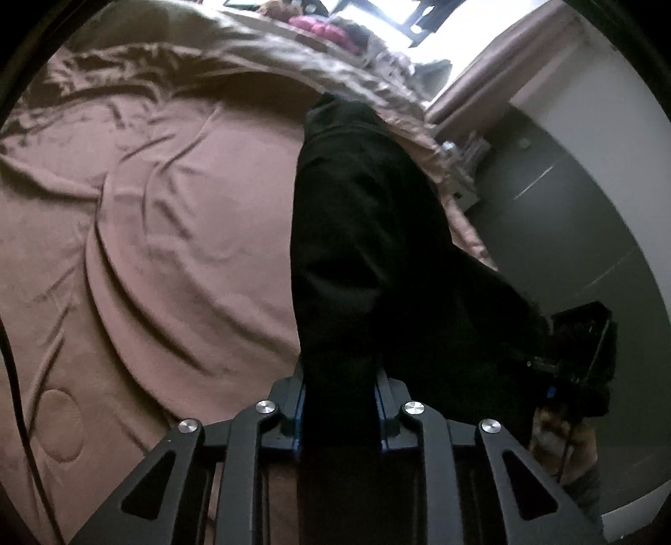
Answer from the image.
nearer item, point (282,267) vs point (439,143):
point (282,267)
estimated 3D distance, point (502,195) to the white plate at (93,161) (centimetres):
No white plate in this image
